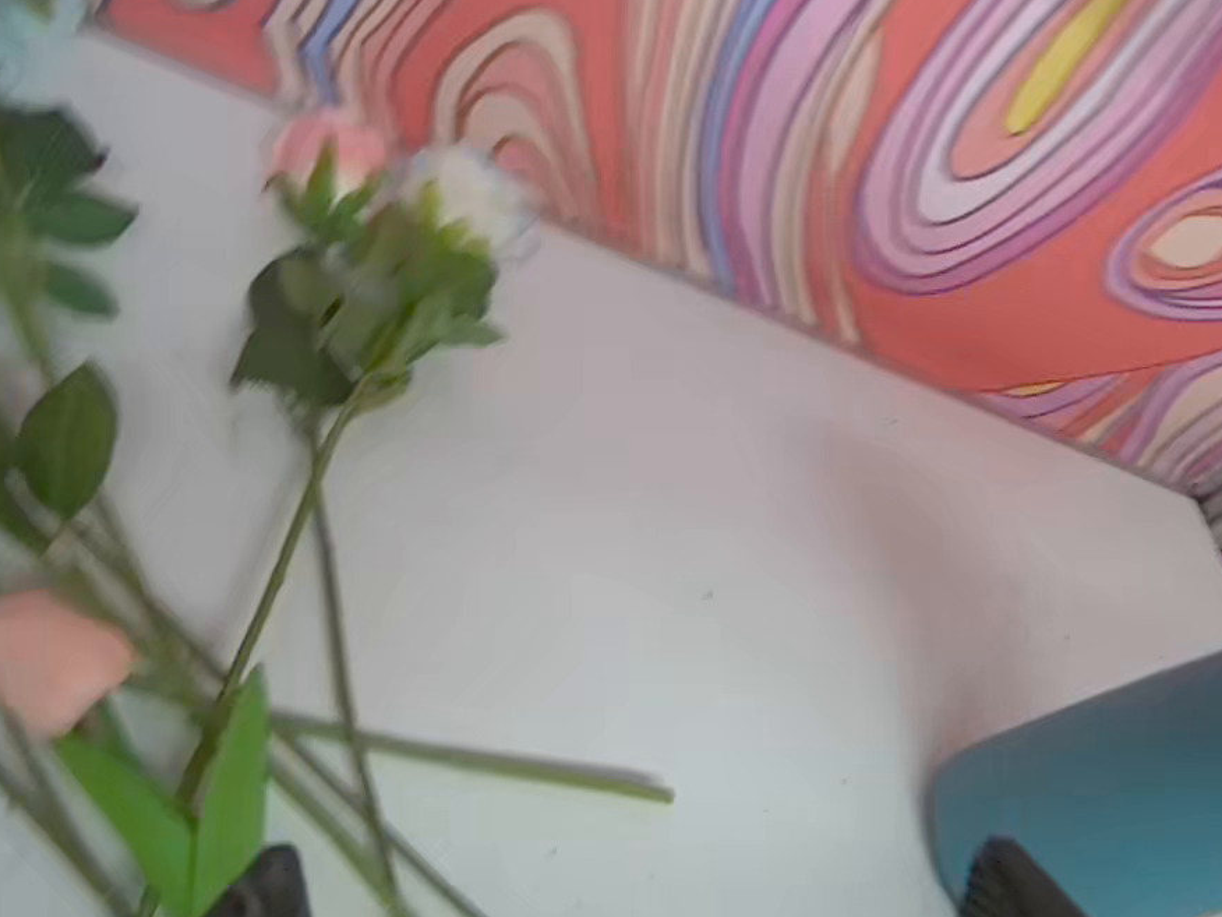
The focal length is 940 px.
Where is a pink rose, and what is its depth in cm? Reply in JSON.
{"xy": [48, 658], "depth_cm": 28.5}
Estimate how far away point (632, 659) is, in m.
0.442
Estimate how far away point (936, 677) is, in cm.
54.3
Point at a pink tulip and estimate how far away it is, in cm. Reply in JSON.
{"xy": [317, 134], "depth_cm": 47.2}
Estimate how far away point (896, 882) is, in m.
0.448
